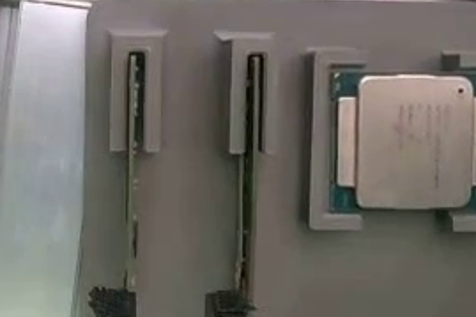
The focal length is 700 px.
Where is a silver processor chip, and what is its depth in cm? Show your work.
Pixel: (416, 160)
Endpoints: (414, 75), (414, 208)
Size in the image = 208 - 75 = 133 px
True size ~ 4.3 cm
Depth = focal length * true size / size in the image = 700 * 4.3 / 133 = 22.6 cm
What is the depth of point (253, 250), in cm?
22.6
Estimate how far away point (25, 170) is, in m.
0.24
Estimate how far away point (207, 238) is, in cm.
23.4
